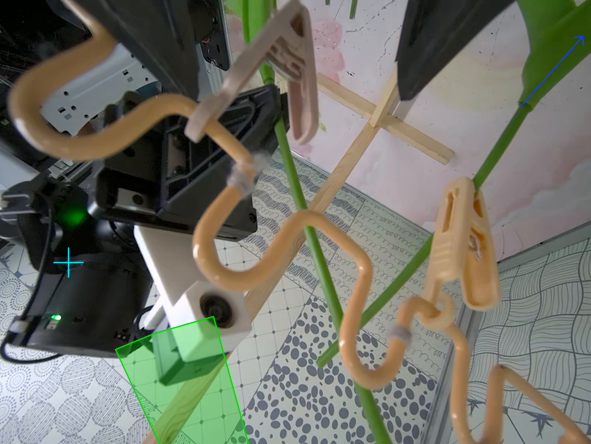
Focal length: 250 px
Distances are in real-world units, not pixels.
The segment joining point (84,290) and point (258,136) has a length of 16.0cm.
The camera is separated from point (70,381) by 48.1cm.
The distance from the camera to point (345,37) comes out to 39.2cm.
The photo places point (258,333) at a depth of 54.1cm.
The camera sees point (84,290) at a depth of 17.2cm.
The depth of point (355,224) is 67.8cm.
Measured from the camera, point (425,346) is 55.6cm away.
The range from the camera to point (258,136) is 12.5cm.
